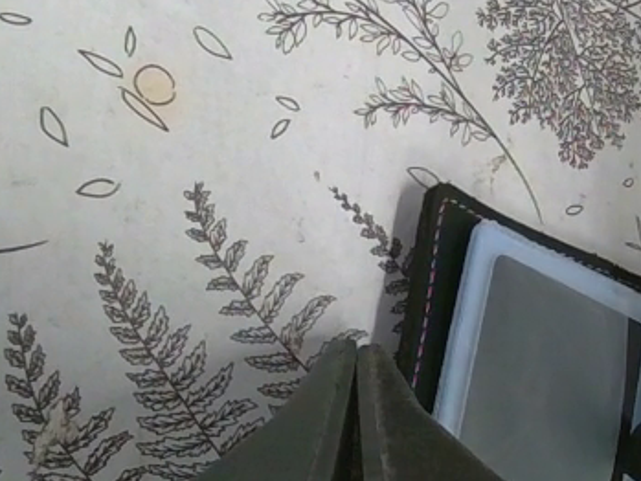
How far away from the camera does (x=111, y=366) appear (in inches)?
5.21

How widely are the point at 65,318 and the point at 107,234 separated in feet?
0.051

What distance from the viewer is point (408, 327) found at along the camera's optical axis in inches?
6.16

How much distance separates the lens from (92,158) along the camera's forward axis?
0.135 metres

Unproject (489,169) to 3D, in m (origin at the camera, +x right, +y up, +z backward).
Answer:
(0.038, 0.016, -0.175)

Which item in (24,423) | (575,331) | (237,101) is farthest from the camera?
(575,331)

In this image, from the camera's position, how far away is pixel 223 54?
149mm

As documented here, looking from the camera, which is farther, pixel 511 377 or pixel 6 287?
pixel 511 377

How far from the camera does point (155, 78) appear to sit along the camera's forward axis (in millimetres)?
142

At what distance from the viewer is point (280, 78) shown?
154 mm

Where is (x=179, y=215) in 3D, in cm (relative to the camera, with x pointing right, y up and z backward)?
(-2.5, 0.4, -14.1)

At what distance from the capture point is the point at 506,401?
0.161m

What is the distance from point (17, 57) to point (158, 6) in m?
0.027

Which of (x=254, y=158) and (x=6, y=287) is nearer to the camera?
(x=6, y=287)

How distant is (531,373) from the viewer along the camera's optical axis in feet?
0.538

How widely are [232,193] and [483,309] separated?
56mm

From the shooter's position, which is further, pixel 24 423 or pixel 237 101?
pixel 237 101

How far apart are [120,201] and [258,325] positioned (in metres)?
0.033

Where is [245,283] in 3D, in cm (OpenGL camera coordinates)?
(-1.3, -0.8, -14.5)

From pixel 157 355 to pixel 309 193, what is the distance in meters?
0.042

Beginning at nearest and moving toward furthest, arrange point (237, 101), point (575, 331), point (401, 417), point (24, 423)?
1. point (401, 417)
2. point (24, 423)
3. point (237, 101)
4. point (575, 331)

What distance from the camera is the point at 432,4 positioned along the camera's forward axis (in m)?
0.173

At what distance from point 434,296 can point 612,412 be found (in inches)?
2.13
